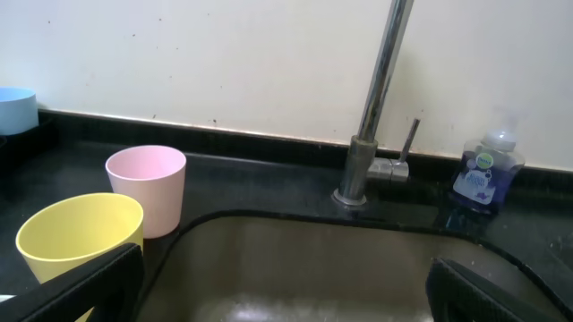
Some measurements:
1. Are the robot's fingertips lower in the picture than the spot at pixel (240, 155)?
Yep.
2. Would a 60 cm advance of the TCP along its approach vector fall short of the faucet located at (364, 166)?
Nope
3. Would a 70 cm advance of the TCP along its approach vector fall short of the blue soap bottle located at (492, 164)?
Nope
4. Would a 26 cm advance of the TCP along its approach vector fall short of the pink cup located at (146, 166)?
Nope
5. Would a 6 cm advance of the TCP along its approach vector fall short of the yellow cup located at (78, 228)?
Yep
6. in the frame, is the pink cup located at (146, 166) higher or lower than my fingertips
In the frame, the pink cup located at (146, 166) appears higher than the fingertips.
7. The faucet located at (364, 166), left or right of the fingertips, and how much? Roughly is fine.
It comes to 9 cm to the right.
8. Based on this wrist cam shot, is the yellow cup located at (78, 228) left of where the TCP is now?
Yep
